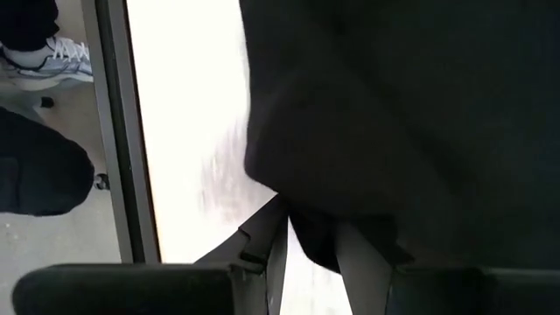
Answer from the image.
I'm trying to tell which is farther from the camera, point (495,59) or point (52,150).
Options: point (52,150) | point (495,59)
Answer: point (52,150)
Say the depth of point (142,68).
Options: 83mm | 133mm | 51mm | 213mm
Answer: 133mm
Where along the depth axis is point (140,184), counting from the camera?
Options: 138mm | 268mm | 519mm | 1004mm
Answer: 138mm
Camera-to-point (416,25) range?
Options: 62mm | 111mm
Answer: 111mm
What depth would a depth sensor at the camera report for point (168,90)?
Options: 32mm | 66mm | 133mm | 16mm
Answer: 133mm
